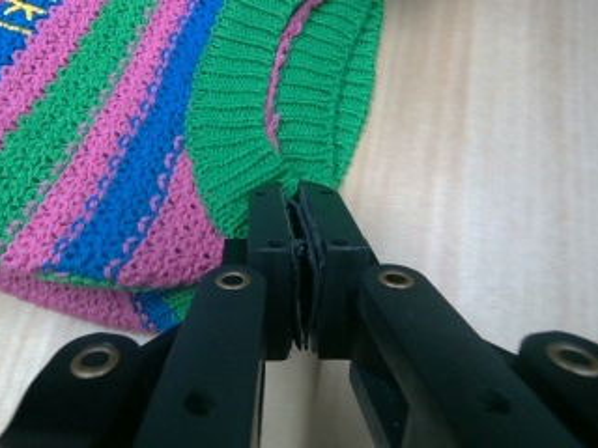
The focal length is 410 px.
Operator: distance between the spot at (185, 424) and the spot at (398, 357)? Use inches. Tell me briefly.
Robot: About 1.3 inches apart.
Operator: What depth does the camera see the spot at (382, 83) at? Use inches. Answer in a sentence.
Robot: It's 5.0 inches away.
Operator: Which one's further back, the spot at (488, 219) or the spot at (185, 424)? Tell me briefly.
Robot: the spot at (488, 219)
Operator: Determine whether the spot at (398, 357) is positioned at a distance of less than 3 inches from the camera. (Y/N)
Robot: Y
